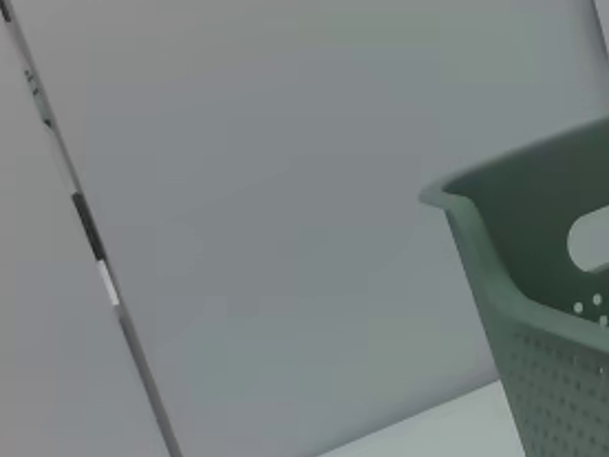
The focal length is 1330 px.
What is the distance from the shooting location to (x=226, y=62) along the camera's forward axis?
0.863m

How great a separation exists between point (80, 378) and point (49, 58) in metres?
0.200

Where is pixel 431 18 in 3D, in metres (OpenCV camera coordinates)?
(0.084, -0.140, 0.891)

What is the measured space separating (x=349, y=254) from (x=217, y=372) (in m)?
0.116

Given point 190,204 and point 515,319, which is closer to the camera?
point 515,319

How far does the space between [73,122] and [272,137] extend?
0.123 meters

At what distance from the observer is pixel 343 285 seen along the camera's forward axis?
897 millimetres

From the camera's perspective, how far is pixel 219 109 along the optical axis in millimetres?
865

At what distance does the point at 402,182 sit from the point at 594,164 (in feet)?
1.029

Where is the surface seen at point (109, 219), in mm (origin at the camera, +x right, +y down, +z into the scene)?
(-121, -5, 858)

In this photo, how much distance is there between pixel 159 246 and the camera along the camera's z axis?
2.845 ft

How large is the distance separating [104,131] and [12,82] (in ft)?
0.198

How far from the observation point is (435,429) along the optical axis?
0.869 metres

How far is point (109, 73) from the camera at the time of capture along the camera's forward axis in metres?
0.847

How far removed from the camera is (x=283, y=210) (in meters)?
0.882

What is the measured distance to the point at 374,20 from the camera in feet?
2.893

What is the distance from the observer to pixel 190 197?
0.868m

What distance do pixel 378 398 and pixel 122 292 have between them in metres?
0.186

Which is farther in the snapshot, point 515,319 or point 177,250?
point 177,250

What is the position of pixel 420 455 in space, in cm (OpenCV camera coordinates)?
(7.2, 14.3, 83.5)
